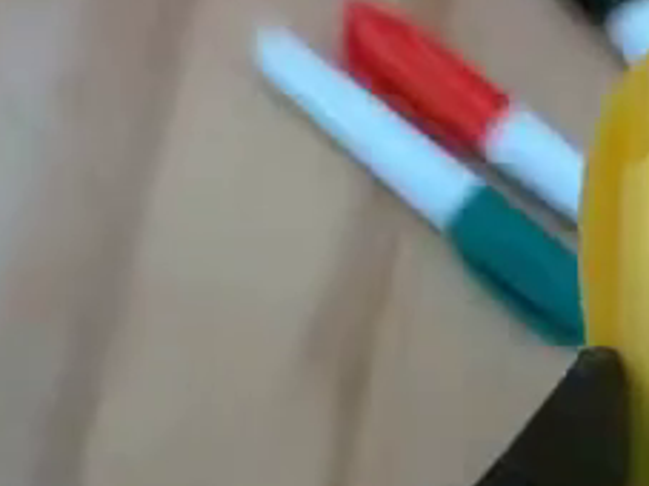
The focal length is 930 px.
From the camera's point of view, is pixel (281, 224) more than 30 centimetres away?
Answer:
No.
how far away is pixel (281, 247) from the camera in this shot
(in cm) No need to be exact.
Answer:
Around 18 centimetres.
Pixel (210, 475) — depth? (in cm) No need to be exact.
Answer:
Around 18 centimetres.
